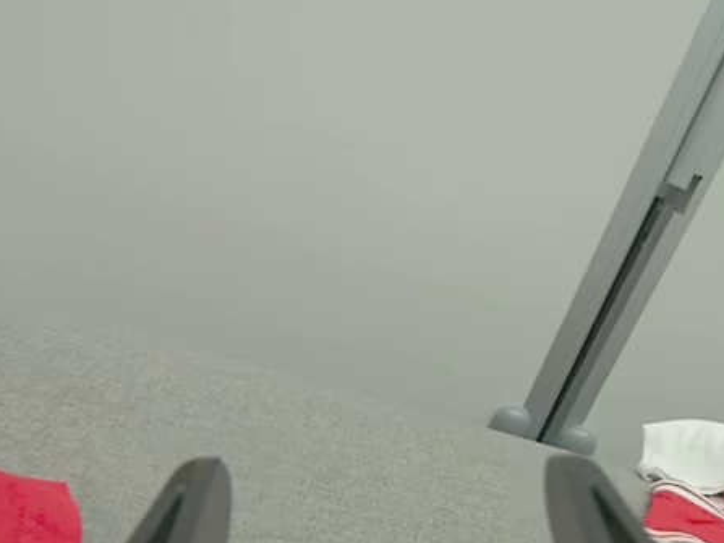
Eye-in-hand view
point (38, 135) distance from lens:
706 millimetres.
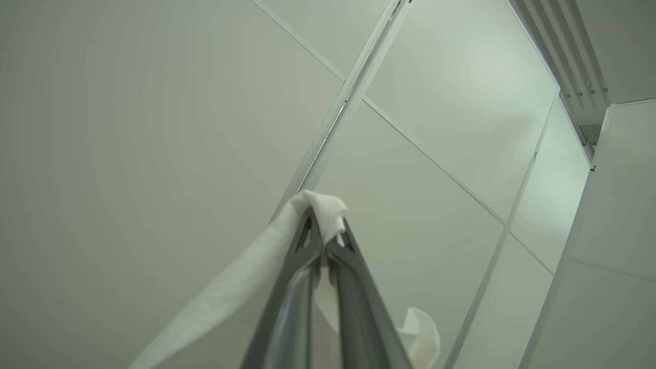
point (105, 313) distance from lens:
530 millimetres.
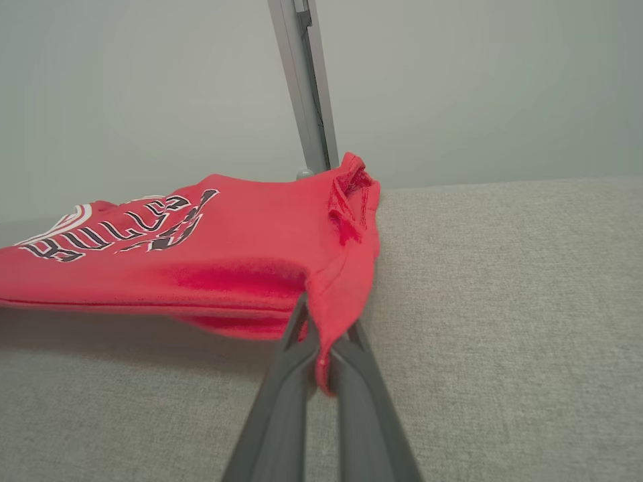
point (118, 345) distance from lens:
204 millimetres.
